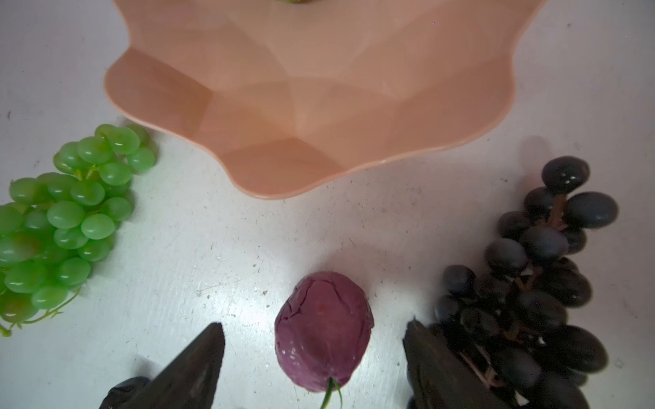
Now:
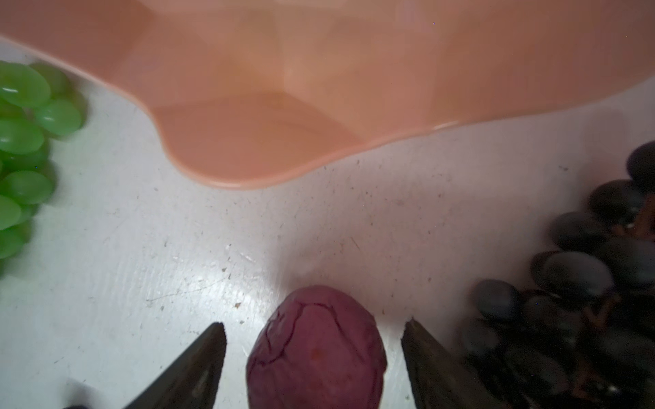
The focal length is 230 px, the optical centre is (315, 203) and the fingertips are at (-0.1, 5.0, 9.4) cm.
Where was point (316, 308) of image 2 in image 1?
[322, 282]
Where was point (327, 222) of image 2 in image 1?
[330, 227]
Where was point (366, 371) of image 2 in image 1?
[356, 321]
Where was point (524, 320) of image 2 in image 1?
[474, 291]
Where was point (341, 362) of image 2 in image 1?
[339, 314]
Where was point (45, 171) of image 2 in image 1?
[127, 197]
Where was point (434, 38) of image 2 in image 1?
[395, 99]
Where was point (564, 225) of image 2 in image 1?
[504, 221]
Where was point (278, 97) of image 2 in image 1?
[292, 141]
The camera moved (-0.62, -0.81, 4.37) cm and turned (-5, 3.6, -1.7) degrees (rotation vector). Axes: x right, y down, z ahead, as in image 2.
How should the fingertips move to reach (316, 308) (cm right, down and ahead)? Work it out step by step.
Match in image 1: (322, 282)
Lens distortion: small
Corrected for the turn = (322, 282) rotated by (5, -3.6, 1.7) degrees = (306, 260)
Shift in y = 260 - 308 = -48 px
Pixels from centre = 260 - 203 = 57 px
Depth = (focal length * move down - pixels from centre * move ahead) / shift = (230 * (-0.81) - 57 * 4.37) / (-48) = (-186.3 - 249.09) / (-48) = -435.39 / (-48) = 9.1 cm
Right of the camera ~ 0.1 cm
Down from the camera ~ 3.9 cm
From the fingertips = (right, down, depth) - fingertips = (0.1, 3.9, 9.1) - (-0.1, 5.0, 9.4) = (0.2, -1.1, -0.3) cm
Between the fingers? maybe
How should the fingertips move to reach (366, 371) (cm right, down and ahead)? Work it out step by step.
Match in image 1: (356, 321)
Lens distortion: small
Corrected for the turn = (356, 321) rotated by (5, -3.6, 1.7) degrees = (337, 297)
Shift in y = 297 - 371 = -74 px
Pixels from centre = 297 - 203 = 94 px
Depth = (focal length * move down - pixels from centre * move ahead) / shift = (230 * (-0.81) - 94 * 4.37) / (-74) = (-186.3 - 410.78) / (-74) = -597.08 / (-74) = 8.1 cm
Right of the camera ~ 1.8 cm
Down from the camera ~ 5.5 cm
From the fingertips = (right, down, depth) - fingertips = (1.8, 5.5, 8.1) - (-0.1, 5.0, 9.4) = (1.9, 0.5, -1.3) cm
Between the fingers? yes
